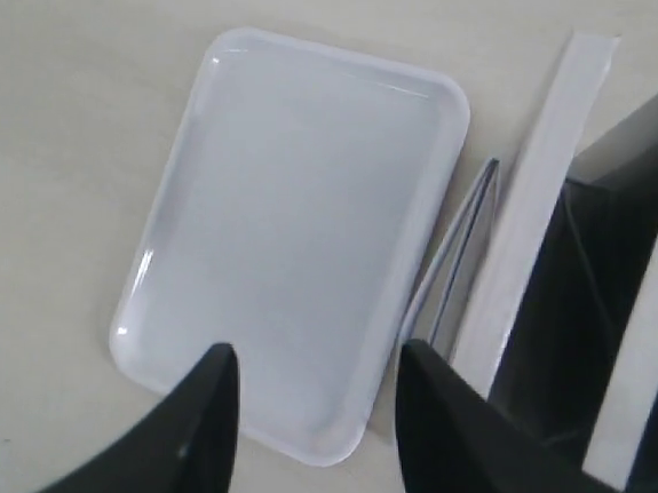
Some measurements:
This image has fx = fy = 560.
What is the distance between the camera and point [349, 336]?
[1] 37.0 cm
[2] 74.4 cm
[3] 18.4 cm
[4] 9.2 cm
1

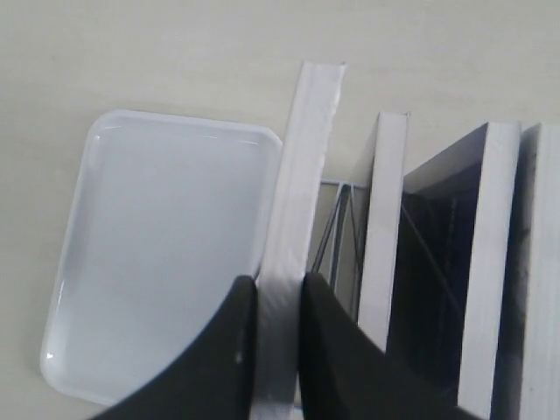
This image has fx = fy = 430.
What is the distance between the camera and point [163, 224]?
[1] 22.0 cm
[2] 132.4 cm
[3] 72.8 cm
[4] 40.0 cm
4

